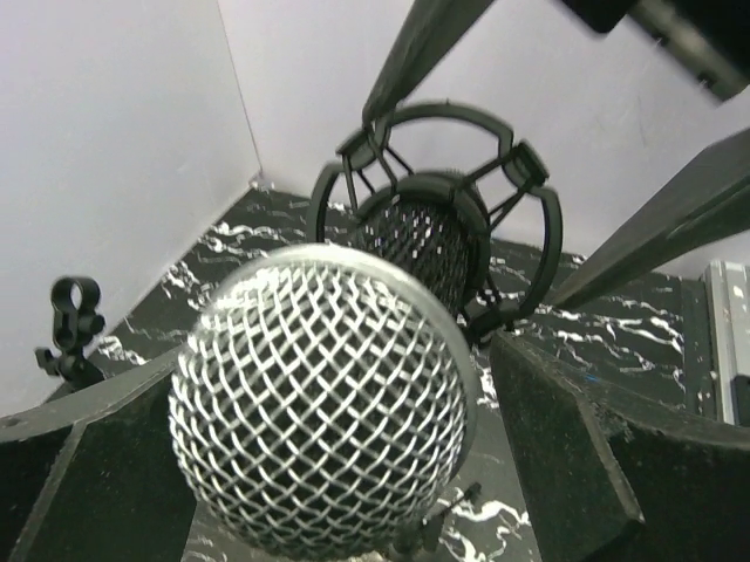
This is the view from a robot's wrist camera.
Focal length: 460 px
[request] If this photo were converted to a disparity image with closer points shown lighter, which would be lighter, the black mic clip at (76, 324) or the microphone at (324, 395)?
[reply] the microphone
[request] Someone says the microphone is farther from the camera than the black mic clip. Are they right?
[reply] no
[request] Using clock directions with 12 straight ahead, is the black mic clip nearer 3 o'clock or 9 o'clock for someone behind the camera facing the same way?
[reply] 9 o'clock
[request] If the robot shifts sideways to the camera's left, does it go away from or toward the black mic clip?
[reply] toward
